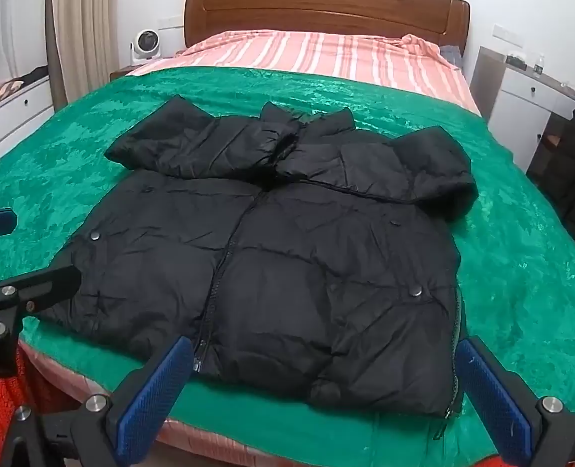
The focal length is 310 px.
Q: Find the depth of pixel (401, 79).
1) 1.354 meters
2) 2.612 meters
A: 1) 1.354 meters
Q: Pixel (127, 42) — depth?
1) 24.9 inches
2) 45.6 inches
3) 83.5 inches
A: 3) 83.5 inches
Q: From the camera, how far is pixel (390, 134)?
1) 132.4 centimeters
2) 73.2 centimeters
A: 2) 73.2 centimeters
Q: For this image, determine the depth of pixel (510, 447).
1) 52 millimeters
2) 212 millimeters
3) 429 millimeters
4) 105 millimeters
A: 1) 52 millimeters
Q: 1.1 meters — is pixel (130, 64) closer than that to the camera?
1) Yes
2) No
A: 2) No
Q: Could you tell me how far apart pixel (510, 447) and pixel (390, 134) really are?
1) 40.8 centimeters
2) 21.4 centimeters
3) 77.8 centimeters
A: 3) 77.8 centimeters
